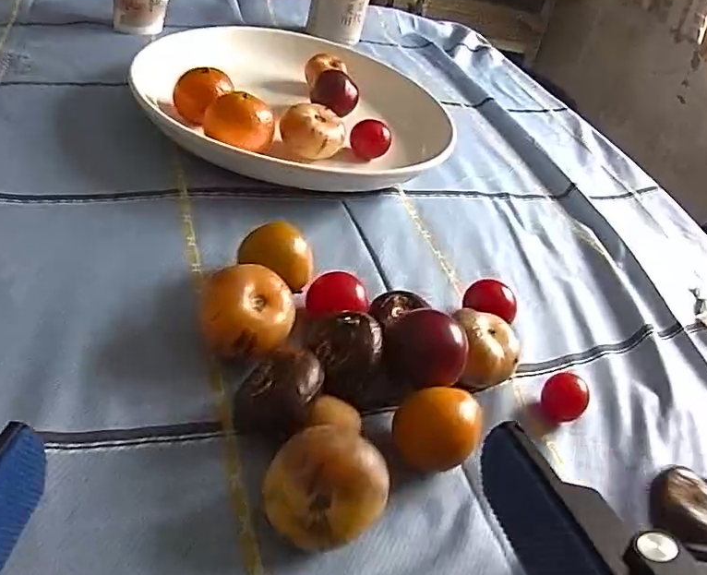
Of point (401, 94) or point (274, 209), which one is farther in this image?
point (401, 94)

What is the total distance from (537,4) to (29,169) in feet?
5.858

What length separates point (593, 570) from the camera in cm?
7.3

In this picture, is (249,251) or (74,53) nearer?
(249,251)

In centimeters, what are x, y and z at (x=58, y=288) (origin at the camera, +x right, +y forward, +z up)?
(-14.6, 25.6, -0.1)

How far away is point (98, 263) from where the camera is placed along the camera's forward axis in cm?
27.6

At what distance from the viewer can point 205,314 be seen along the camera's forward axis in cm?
24.1

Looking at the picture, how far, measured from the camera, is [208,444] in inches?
8.77

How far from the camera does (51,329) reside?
0.237 metres

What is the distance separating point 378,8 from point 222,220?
1.771 ft

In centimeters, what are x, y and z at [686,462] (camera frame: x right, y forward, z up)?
(20.2, 28.5, -10.2)

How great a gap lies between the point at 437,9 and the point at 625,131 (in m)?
0.703

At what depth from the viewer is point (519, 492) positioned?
0.325ft

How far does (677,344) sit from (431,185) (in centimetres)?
22.7

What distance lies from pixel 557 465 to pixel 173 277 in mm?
220

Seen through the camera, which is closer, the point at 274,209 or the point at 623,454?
the point at 623,454

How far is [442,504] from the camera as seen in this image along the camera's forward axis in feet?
0.759

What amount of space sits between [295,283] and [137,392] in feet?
0.311

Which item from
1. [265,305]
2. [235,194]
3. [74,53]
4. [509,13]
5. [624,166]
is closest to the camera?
[265,305]

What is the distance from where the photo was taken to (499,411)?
0.925ft

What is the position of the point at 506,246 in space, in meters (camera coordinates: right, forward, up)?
(0.111, 0.400, 0.029)

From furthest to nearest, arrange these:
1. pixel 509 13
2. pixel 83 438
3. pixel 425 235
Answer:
pixel 509 13, pixel 425 235, pixel 83 438

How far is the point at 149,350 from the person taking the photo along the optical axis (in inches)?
9.76
